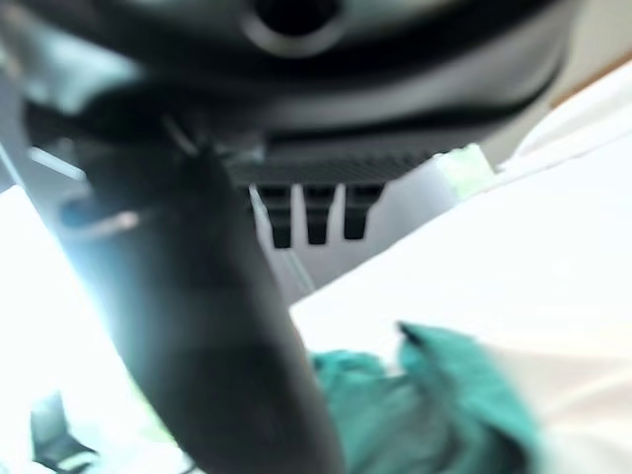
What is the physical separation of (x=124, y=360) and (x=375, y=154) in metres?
0.12

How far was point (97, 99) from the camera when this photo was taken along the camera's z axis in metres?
0.10

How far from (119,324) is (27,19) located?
0.370 feet

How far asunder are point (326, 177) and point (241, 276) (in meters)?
0.06

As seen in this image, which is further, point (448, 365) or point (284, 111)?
point (448, 365)

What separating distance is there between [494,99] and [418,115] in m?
0.03

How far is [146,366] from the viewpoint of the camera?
104 millimetres

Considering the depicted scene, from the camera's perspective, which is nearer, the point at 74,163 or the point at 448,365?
the point at 74,163

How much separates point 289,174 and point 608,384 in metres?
0.27

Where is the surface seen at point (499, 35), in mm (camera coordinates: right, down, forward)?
(63, -73, 102)

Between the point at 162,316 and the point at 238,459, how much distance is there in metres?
0.06

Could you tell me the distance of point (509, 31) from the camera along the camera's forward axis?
102 mm

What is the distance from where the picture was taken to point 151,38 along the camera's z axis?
10.2cm

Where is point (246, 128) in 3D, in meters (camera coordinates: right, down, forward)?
(-0.024, -0.041, 0.103)

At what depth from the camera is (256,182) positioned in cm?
12.8

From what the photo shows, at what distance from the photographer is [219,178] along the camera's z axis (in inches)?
4.07

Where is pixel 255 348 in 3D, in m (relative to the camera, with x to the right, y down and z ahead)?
(-0.021, 0.035, 0.104)

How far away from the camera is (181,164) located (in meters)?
0.10

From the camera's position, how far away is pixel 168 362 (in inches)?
4.09

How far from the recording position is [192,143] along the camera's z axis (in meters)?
0.10
